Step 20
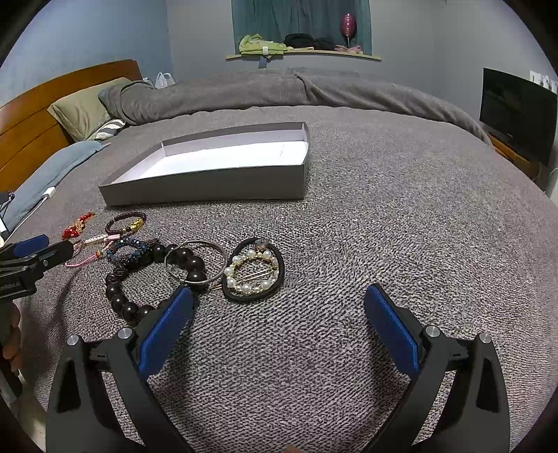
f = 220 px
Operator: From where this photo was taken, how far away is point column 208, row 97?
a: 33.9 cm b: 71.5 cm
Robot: b: 71.5 cm
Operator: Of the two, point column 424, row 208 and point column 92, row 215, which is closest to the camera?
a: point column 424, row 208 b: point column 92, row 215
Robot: a: point column 424, row 208
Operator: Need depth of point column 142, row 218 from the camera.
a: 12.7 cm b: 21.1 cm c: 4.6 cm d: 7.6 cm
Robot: b: 21.1 cm
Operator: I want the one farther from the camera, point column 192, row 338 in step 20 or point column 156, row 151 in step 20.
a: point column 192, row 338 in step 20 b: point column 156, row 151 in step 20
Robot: b: point column 156, row 151 in step 20
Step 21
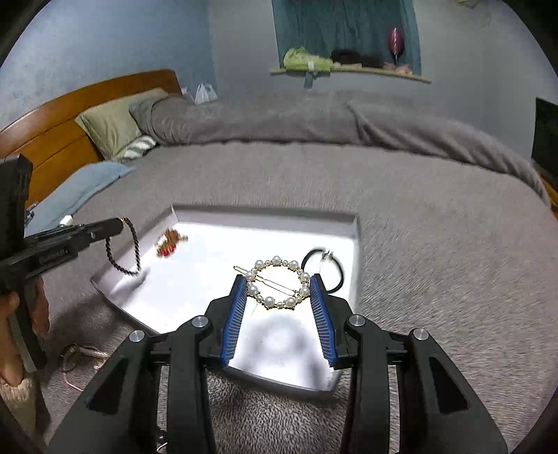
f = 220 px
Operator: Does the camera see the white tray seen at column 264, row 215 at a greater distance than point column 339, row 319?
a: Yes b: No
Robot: a: Yes
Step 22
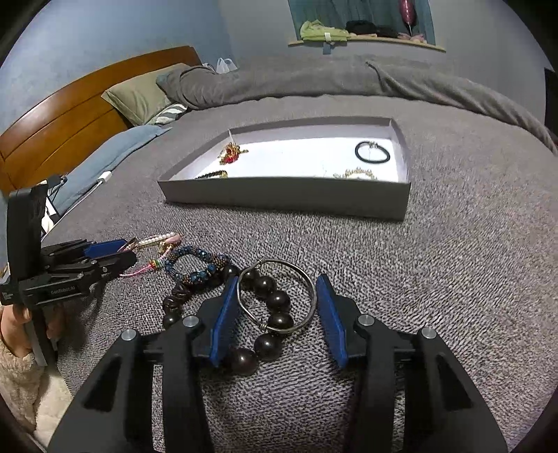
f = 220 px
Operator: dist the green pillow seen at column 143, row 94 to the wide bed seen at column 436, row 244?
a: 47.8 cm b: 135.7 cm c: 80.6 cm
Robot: b: 135.7 cm
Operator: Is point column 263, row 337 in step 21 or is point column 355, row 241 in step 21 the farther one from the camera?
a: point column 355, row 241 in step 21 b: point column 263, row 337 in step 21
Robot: a: point column 355, row 241 in step 21
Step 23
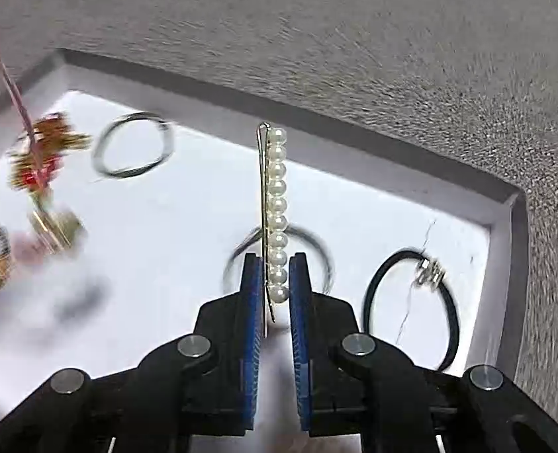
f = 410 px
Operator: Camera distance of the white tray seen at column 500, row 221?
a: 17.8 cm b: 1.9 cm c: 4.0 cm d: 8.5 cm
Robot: a: 17.8 cm
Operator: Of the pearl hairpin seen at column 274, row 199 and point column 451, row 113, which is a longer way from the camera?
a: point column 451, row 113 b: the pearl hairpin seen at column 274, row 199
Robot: a: point column 451, row 113
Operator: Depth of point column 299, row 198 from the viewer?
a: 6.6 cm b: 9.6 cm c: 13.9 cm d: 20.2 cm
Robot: d: 20.2 cm
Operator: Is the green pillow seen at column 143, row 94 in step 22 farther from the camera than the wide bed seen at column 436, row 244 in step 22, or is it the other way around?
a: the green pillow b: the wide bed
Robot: a: the green pillow
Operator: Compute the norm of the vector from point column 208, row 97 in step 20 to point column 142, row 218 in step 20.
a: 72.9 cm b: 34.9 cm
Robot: a: 72.9 cm
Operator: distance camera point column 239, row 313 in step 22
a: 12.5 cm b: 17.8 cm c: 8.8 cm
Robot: a: 12.5 cm
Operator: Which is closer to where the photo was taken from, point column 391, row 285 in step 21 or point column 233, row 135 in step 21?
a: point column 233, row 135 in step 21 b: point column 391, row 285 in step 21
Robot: b: point column 391, row 285 in step 21
